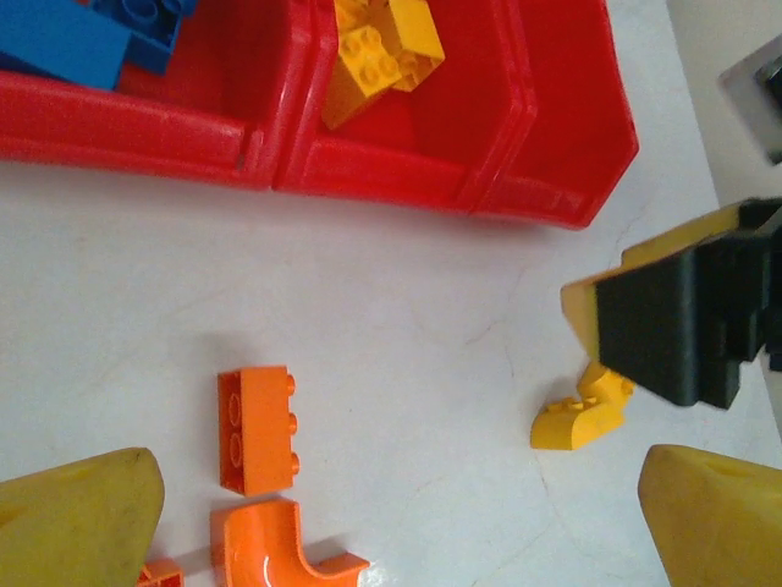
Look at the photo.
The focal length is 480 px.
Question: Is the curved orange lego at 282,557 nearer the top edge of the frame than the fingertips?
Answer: No

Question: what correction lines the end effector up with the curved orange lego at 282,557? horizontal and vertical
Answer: 4.7 cm to the left, then 11.1 cm down

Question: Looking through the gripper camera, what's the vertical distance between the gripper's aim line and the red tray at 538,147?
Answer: 1.3 cm up

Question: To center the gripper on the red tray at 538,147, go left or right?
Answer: Right

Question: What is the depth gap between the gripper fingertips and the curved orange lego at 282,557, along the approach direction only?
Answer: 6.0 cm

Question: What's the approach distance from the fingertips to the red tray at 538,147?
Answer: 31.4 cm

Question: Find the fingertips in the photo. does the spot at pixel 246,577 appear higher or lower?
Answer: Lower

